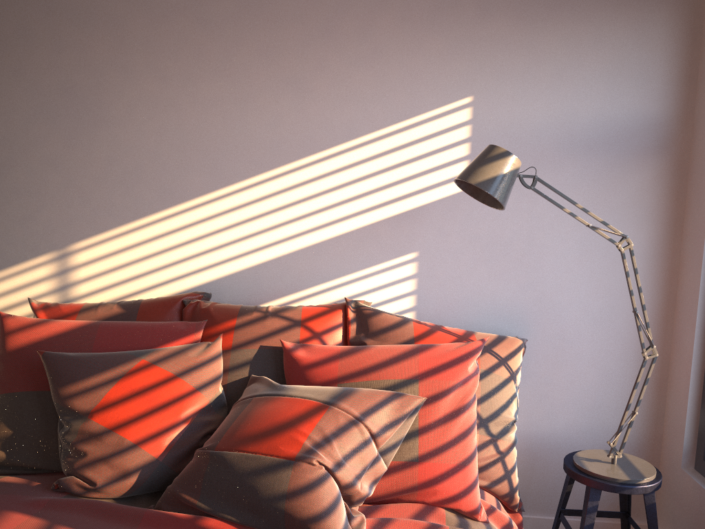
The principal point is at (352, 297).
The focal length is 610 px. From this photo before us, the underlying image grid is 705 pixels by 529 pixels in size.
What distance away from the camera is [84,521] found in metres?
1.63

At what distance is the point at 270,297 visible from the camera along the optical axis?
267 centimetres

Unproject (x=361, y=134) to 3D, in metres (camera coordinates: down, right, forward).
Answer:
(-0.68, 0.04, 2.55)

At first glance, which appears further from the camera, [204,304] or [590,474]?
[204,304]

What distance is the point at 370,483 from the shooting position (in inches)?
70.3

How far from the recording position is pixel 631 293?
7.02ft

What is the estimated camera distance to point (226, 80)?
2.57m

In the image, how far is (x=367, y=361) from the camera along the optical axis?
2.09 m

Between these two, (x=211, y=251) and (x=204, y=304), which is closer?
(x=204, y=304)

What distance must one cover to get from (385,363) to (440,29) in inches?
54.8

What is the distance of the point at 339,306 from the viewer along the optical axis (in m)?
2.46

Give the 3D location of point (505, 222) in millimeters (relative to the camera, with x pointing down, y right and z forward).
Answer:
(-317, 640, 2547)

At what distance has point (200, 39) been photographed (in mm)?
2557

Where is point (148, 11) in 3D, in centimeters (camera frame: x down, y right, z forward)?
(-120, -86, 256)

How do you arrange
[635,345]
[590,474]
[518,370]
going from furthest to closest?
1. [635,345]
2. [518,370]
3. [590,474]

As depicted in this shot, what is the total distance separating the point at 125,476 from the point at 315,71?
172cm

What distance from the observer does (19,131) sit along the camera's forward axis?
2672mm

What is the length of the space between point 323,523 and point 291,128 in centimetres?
166

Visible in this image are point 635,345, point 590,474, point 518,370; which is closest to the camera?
point 590,474

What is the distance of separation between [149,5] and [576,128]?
1846mm

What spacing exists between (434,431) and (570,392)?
0.97m

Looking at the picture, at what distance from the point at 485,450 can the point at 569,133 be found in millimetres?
1319
